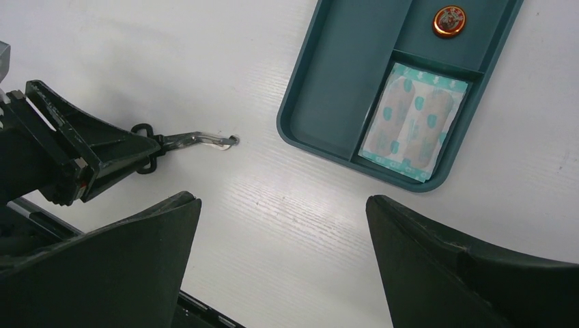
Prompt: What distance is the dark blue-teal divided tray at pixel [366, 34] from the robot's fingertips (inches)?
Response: 8.1 in.

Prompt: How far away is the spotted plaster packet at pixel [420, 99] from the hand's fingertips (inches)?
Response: 7.0 in.

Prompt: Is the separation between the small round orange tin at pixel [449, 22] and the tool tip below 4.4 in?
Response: Nope.

